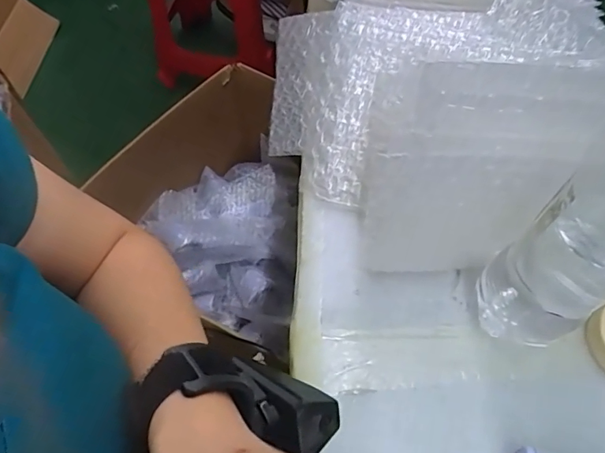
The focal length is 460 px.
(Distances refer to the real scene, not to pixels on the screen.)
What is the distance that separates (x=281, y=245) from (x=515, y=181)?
0.66m

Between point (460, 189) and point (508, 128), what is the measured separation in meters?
0.04

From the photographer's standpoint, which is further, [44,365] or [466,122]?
[466,122]

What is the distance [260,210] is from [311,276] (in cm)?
58.2

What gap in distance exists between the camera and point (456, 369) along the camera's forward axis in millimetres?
299

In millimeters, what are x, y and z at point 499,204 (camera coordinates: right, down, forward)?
(111, -12, 254)

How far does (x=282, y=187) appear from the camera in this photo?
92.0 centimetres

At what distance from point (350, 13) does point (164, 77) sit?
128.7 cm

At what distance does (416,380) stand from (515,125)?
0.560 ft

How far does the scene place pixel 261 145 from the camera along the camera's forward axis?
103.1cm

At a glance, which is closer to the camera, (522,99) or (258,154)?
(522,99)

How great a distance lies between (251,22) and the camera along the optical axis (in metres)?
1.42

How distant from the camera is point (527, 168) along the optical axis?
22.5 cm

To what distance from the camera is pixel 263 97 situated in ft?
3.10

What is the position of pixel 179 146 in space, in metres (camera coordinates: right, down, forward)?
(-0.281, -0.183, 1.077)

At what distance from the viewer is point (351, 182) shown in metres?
0.35

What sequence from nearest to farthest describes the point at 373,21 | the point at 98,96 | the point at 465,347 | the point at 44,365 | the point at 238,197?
the point at 44,365 < the point at 465,347 < the point at 373,21 < the point at 238,197 < the point at 98,96

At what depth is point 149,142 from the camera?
108.2cm

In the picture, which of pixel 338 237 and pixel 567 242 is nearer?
pixel 567 242

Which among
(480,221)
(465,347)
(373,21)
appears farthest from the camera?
(373,21)

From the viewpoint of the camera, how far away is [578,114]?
0.693 feet

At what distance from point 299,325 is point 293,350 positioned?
0.056 feet

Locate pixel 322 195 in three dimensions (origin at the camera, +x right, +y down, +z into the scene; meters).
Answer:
(0.016, -0.024, 0.359)
